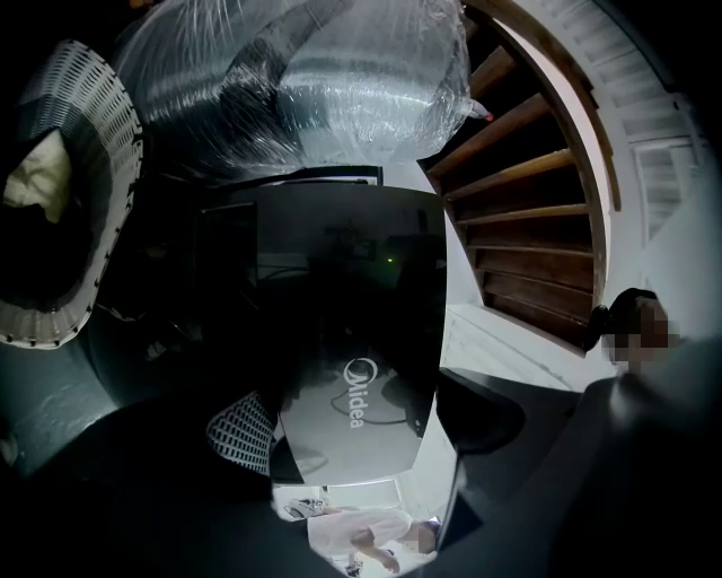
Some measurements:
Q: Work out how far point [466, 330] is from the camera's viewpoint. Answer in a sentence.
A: Along the camera's viewing axis, point [466, 330] is 2.257m out.
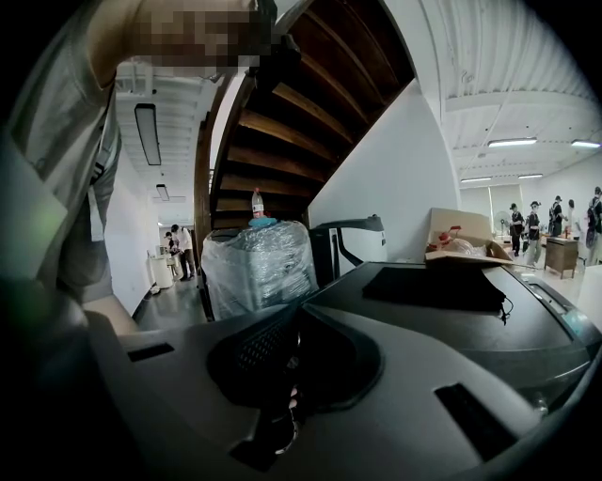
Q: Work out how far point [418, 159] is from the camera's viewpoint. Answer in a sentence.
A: Along the camera's viewing axis, point [418, 159] is 1.032m out.
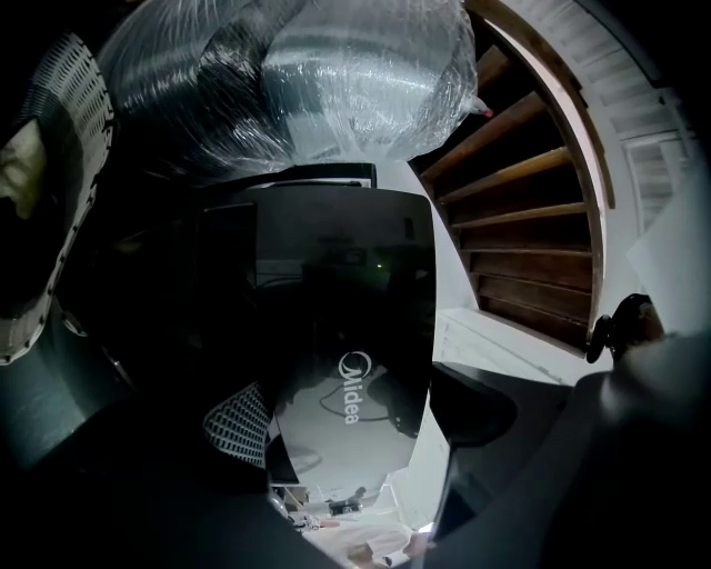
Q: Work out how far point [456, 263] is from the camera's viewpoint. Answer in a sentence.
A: Along the camera's viewing axis, point [456, 263] is 1.610m out.
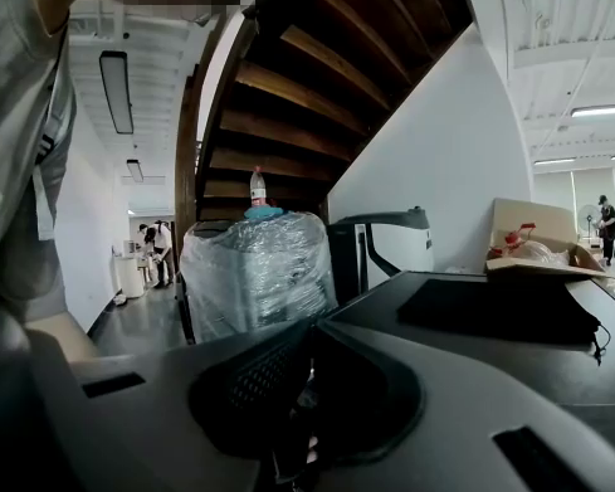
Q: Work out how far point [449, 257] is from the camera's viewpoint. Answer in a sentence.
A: Along the camera's viewing axis, point [449, 257] is 1.235m out.
